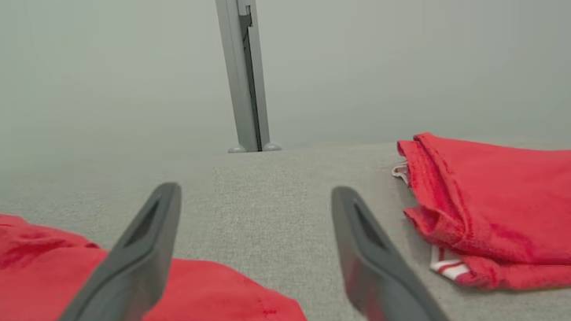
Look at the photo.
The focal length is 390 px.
The picture puts pixel [191, 10] at a depth of 66.6cm.
Measured from the camera, pixel [373, 138] is 75.6cm away.
The actual distance between pixel [478, 63] and pixel [36, 54] is close to 81.2cm.
Pixel [510, 281] has a depth from the camera of 23.9cm.
Relative to the camera, pixel [36, 54] sits at a depth of 71.8cm.
The depth of pixel [21, 122] is 78.7cm.
Pixel [478, 63] lies at roughly 68.1cm from the camera.
